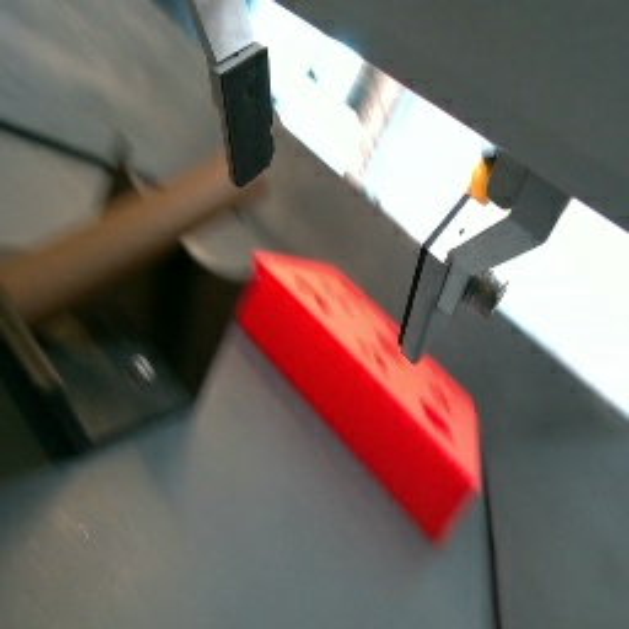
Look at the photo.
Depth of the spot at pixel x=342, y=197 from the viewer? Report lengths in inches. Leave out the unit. 25.4
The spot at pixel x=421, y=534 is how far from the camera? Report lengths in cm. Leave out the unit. 29.1
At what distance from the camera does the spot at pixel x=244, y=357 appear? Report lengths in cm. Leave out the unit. 31.7
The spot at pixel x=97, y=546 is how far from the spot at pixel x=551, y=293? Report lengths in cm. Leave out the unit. 60.4
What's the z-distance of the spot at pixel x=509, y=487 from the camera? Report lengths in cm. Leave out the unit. 43.2
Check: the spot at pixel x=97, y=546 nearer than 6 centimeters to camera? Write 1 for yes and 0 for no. 0
